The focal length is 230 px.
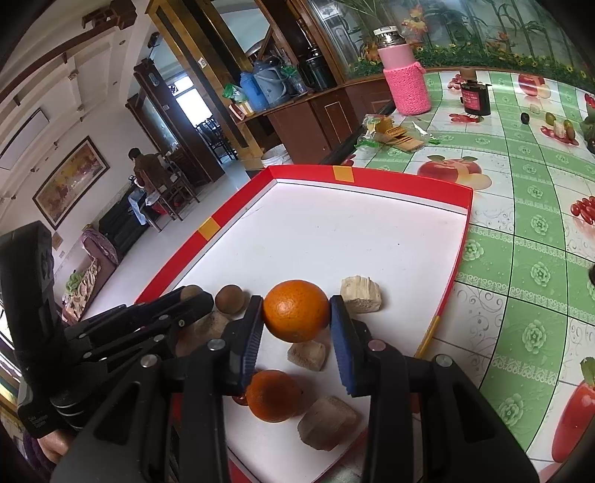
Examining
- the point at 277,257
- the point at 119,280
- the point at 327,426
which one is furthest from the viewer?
the point at 119,280

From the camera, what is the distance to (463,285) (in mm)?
124

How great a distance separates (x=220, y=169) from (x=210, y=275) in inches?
144.71

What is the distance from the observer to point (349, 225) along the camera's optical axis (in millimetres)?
204

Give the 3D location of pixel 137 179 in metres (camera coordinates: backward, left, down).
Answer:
(-2.531, 2.183, -0.909)

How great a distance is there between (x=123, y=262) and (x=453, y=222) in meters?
4.239

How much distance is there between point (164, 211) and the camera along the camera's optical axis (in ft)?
10.652

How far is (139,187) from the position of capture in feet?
9.095

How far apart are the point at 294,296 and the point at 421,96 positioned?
0.438m

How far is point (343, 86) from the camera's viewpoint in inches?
43.43

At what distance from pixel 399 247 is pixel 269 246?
0.125m

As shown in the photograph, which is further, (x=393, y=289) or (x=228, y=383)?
(x=393, y=289)

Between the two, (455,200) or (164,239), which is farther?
(164,239)

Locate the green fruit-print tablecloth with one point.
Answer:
(520, 242)

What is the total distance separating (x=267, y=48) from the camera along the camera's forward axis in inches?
54.74

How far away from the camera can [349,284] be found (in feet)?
0.446

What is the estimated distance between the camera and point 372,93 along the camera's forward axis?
1.060 m

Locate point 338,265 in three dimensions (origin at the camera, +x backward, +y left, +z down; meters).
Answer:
(-0.179, -0.034, 0.017)
